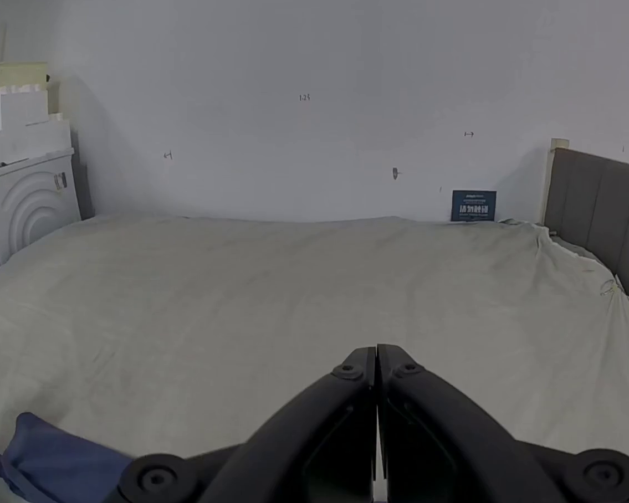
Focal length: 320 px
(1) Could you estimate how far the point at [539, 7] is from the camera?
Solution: I'd say 0.711 m.
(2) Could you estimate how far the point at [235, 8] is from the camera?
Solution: I'd say 0.981 m.
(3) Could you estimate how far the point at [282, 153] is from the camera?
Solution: I'd say 1.176 m.
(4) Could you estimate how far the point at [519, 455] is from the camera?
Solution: I'd say 0.046 m.
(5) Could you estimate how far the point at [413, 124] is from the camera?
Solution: I'd say 1.026 m.
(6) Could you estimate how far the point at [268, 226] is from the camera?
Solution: I'd say 1.153 m.
